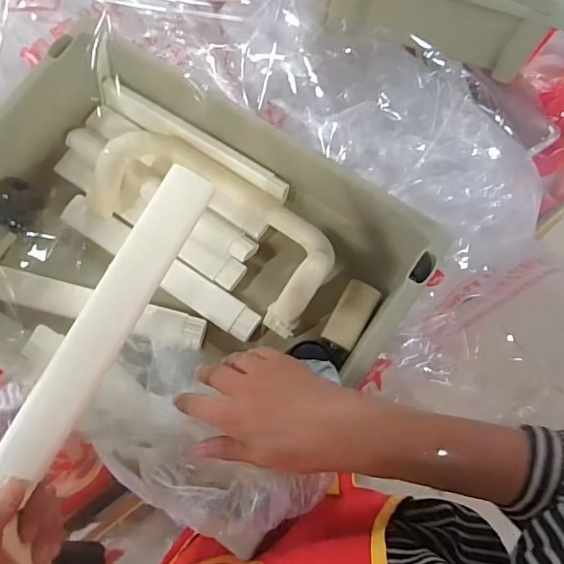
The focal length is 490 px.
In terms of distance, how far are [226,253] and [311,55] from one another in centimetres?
29.3

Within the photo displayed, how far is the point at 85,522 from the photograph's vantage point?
2.178 feet

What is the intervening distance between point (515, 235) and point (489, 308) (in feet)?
0.42

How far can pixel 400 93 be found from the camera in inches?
24.33

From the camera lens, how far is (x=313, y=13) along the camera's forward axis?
0.65 m

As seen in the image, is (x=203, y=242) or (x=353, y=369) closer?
(x=353, y=369)

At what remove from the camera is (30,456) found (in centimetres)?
31.5

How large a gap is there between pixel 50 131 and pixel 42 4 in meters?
0.25

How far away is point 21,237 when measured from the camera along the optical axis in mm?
559

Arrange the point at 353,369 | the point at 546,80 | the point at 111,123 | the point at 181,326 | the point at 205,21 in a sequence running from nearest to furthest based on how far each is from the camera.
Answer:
the point at 353,369 → the point at 181,326 → the point at 111,123 → the point at 205,21 → the point at 546,80

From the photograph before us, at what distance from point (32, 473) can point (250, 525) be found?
15.3cm

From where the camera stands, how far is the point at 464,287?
663mm

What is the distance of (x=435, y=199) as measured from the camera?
526 mm

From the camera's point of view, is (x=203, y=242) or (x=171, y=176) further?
(x=203, y=242)

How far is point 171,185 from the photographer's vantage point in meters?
0.34

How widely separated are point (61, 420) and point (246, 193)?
0.996 ft

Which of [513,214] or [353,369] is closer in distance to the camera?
[353,369]

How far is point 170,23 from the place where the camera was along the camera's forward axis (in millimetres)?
666

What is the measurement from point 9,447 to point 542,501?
35.8 cm

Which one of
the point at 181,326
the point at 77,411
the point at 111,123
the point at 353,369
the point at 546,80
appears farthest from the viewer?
the point at 546,80

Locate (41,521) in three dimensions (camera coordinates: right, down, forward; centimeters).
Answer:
(-16.6, 16.5, 33.9)

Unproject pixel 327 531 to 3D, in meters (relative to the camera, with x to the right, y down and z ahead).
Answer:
(0.036, 0.197, 0.389)

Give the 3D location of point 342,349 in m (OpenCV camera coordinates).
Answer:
(0.060, 0.067, 0.488)
